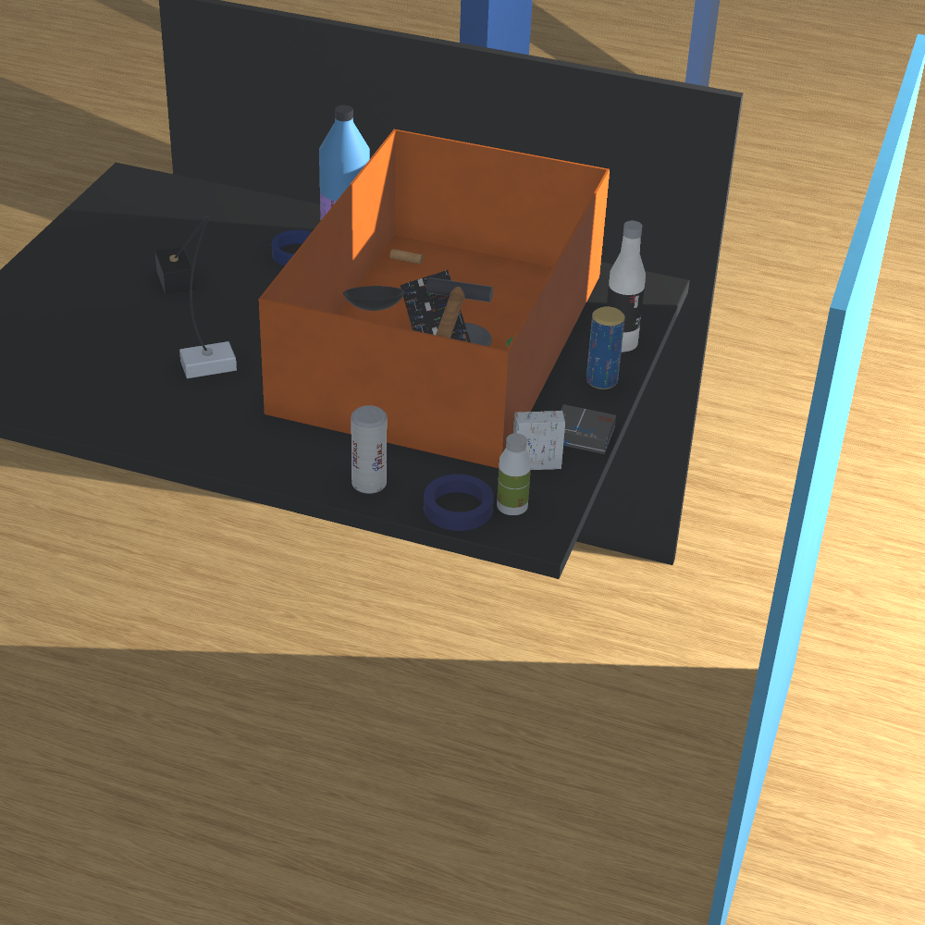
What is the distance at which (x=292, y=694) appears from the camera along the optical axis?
349.2 centimetres

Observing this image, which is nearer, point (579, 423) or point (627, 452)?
point (579, 423)

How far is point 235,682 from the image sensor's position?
3.514 metres

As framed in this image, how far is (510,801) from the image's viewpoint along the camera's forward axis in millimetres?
3288

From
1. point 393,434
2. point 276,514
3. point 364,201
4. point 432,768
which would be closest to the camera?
point 393,434

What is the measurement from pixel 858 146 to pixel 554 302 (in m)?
3.026

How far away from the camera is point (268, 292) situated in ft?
8.614

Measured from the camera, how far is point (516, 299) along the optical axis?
3.025 metres

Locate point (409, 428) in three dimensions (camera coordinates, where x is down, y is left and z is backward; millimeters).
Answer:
(-53, 83, -2659)

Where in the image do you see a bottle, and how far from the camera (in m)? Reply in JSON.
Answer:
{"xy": [628, 284], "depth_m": 2.827}

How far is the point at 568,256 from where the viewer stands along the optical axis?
2783mm

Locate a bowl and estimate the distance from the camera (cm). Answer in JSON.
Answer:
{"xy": [374, 297], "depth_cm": 293.4}

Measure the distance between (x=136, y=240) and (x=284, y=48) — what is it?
1.769ft

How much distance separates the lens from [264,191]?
11.839 feet

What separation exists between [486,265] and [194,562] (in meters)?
1.107

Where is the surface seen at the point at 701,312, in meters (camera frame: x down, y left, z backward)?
(-0.303, -0.482, -3.427)

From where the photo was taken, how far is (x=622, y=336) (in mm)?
2891

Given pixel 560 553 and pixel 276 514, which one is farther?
pixel 276 514

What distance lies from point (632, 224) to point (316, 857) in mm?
1309
